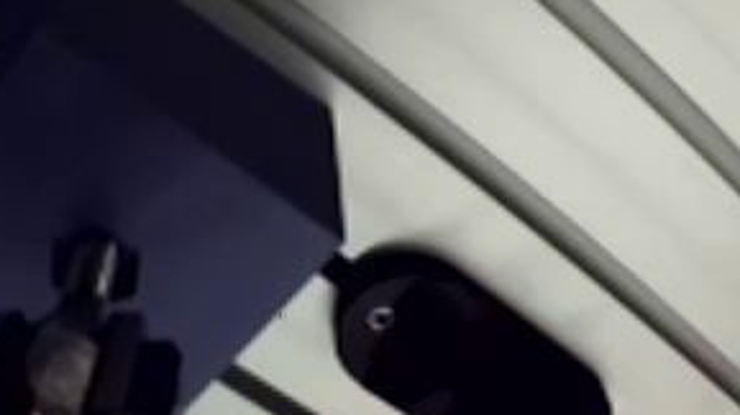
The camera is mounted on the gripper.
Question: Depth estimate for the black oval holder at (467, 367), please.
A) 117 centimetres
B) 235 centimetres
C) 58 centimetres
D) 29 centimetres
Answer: D

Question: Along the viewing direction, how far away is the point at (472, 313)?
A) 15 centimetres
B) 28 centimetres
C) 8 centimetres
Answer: B

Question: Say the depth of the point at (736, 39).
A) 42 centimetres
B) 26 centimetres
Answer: B

